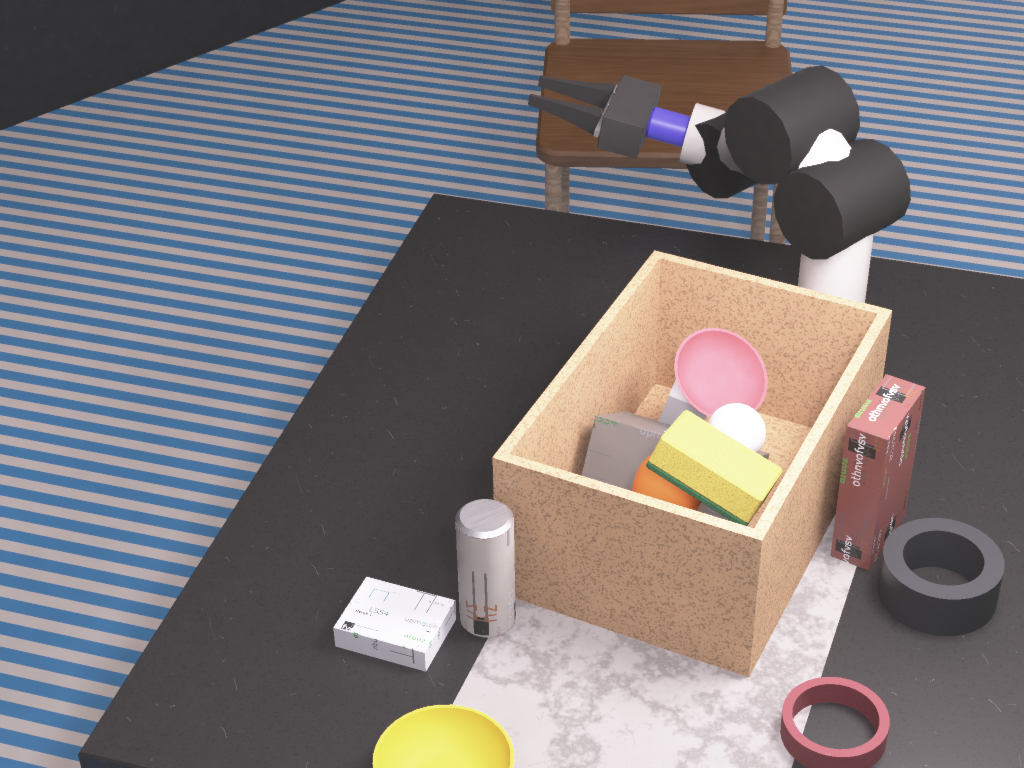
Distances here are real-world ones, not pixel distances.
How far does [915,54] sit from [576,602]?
2.809 meters

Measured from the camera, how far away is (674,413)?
181.9 cm

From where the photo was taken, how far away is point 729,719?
5.228 feet

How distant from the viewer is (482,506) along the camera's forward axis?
162.5cm

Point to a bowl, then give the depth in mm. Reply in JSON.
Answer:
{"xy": [719, 371], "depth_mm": 1821}

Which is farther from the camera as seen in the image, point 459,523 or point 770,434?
point 770,434

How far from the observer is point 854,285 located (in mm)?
1943

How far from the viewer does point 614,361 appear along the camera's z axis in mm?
1833

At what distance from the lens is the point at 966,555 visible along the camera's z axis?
5.635 feet

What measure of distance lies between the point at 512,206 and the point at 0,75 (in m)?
1.997

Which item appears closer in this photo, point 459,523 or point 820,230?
point 459,523

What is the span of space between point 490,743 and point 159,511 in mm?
1487

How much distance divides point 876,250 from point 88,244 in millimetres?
1570

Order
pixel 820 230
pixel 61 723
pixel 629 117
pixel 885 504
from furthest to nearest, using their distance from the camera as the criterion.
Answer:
pixel 61 723
pixel 629 117
pixel 820 230
pixel 885 504

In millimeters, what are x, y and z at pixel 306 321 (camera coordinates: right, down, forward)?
(-387, -118, 3347)

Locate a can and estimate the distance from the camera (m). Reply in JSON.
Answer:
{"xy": [486, 567], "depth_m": 1.618}

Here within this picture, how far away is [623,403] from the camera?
6.223 feet

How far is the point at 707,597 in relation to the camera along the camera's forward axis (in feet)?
5.247

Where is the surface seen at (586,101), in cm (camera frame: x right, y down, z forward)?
(9.6, -36.3, 228.9)
